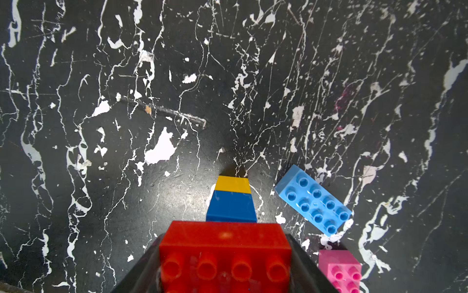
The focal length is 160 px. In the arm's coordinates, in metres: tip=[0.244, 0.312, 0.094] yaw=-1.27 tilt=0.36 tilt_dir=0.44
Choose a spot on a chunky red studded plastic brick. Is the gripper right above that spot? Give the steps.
Chunky red studded plastic brick: pixel (218, 257)
Spot straight below the gripper: (228, 241)
Offset right in the picture ≈ -0.004 m
Offset up in the picture ≈ 0.003 m
Picture right, in the arm's axes = (cos(yaw), sin(yaw)) = (cos(-1.27), sin(-1.27)) = (0.296, -0.955)
Picture up, in the arm's axes = (-sin(yaw), cos(yaw)) = (0.955, 0.296)
Move = offset right × picture right + offset up × picture up = -0.004 × (0.296, -0.955) + 0.003 × (0.955, 0.296) = (0.002, 0.005) m
Goal = tip + move = (0.244, 0.312) + (0.002, 0.005) = (0.246, 0.317) m
Length of the move = √(0.002² + 0.005²) = 0.005 m
Lined up (within 0.02 m)? 0.005 < 0.02, so yes
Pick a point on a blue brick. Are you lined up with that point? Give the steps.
Blue brick: pixel (299, 190)
Spot straight below the gripper: (228, 241)
Offset right in the picture ≈ 0.064 m
Offset up in the picture ≈ 0.007 m
Picture right, in the arm's axes = (cos(yaw), sin(yaw)) = (cos(-1.27), sin(-1.27)) = (0.296, -0.955)
Picture up, in the arm's axes = (-sin(yaw), cos(yaw)) = (0.955, 0.296)
Move = offset right × picture right + offset up × picture up = 0.064 × (0.296, -0.955) + 0.007 × (0.955, 0.296) = (0.026, -0.059) m
Goal = tip + move = (0.244, 0.312) + (0.026, -0.059) = (0.270, 0.253) m
Length of the move = √(0.026² + (-0.059)²) = 0.064 m
Lined up (within 0.02 m)? 0.064 ≥ 0.02, so no
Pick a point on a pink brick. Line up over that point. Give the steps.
Pink brick: pixel (338, 265)
Spot straight below the gripper: (228, 241)
Offset right in the picture ≈ 0.107 m
Offset up in the picture ≈ -0.065 m
Picture right, in the arm's axes = (cos(yaw), sin(yaw)) = (cos(-1.27), sin(-1.27)) = (0.296, -0.955)
Picture up, in the arm's axes = (-sin(yaw), cos(yaw)) = (0.955, 0.296)
Move = offset right × picture right + offset up × picture up = 0.107 × (0.296, -0.955) + (-0.065) × (0.955, 0.296) = (-0.030, -0.121) m
Goal = tip + move = (0.244, 0.312) + (-0.030, -0.121) = (0.214, 0.191) m
Length of the move = √((-0.030)² + (-0.121)²) = 0.125 m
Lined up to begin with (within 0.02 m)? 0.125 ≥ 0.02, so no
